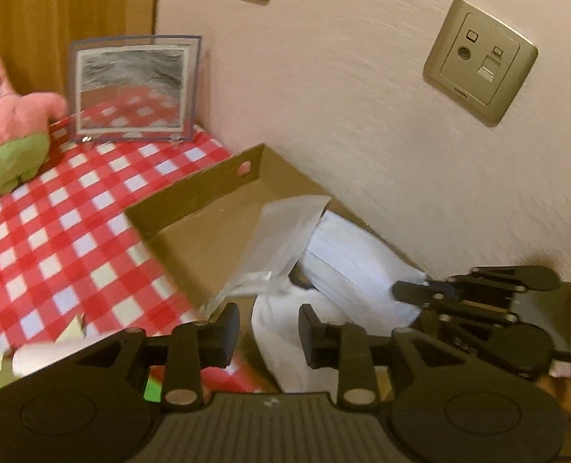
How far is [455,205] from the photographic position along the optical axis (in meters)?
0.271

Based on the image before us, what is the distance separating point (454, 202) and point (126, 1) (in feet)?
2.005

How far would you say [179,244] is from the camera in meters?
0.343

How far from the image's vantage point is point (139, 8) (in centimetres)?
41.0

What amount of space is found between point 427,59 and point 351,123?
0.117 metres

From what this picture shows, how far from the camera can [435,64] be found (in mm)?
215

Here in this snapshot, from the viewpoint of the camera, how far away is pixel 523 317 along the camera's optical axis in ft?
0.504

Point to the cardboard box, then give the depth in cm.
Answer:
(196,190), 35.5 cm

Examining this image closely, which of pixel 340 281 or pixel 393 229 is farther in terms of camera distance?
pixel 393 229

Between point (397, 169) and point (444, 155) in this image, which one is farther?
point (397, 169)

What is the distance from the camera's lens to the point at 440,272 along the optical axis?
317 mm

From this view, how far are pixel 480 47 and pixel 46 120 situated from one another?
0.553 m

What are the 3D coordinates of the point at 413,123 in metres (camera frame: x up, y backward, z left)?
(0.105, -0.265, -0.126)

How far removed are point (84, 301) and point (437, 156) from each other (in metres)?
0.394

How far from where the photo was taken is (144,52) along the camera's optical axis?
1.185 feet

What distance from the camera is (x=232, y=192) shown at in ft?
1.355

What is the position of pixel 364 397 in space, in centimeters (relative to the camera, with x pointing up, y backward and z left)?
(-3.7, -6.0, -1.8)

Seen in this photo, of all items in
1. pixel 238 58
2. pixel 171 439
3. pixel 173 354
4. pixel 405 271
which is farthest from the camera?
pixel 238 58

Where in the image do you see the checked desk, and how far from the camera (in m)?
(55,223), 0.317 m
